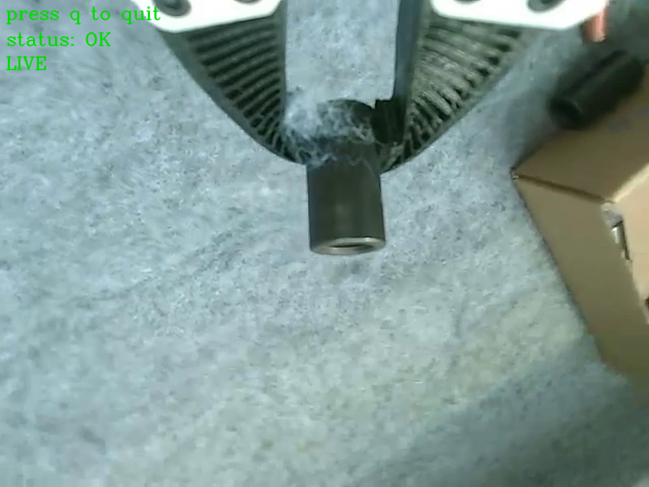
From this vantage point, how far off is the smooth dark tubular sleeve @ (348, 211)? Around 101 mm.
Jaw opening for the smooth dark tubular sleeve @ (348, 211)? Maybe 17 mm.
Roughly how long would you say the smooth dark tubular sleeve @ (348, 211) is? Around 27 mm long.
